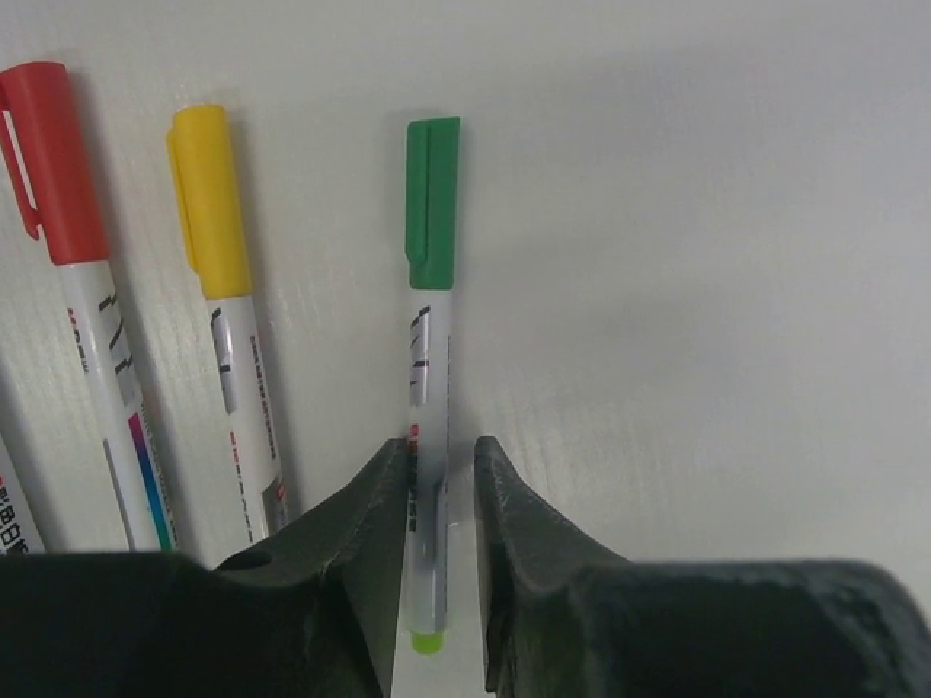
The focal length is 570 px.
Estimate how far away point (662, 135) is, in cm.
14.9
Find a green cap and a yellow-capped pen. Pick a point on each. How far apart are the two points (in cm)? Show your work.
Green cap: pixel (431, 138), depth ≈ 13.0 cm
Yellow-capped pen: pixel (198, 137), depth ≈ 12.2 cm
Difference in the image plane ≈ 5.0 cm
Depth difference = 13.0 - 12.2 = 0.8 cm
Straight-line distance = √(difference in the image plane² + depth difference²) = √(5.0² + 0.8²) = 5.1 cm
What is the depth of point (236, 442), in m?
0.14
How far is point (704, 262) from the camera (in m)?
0.16
